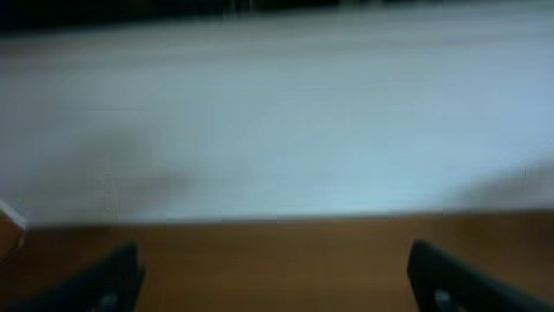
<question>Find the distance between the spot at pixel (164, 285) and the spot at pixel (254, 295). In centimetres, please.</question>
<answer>16.9 centimeters</answer>
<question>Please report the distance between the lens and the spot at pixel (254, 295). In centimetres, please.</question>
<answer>49.5 centimeters</answer>
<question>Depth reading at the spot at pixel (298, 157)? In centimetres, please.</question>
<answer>49.1 centimeters</answer>
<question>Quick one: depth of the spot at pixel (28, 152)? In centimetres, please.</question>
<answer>49.2 centimeters</answer>
